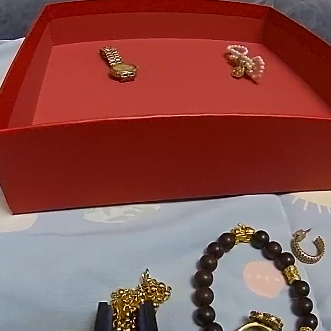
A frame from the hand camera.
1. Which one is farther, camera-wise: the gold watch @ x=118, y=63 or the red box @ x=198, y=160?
The more distant is the gold watch.
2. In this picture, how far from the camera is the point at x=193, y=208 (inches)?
The depth is 6.5 inches.
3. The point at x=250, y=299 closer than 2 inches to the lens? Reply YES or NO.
NO.
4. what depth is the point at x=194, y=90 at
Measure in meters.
The depth is 0.260 meters.
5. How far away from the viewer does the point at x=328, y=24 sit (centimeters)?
That's 79.9 centimeters.
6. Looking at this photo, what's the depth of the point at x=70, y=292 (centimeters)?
Its depth is about 12.4 centimeters.
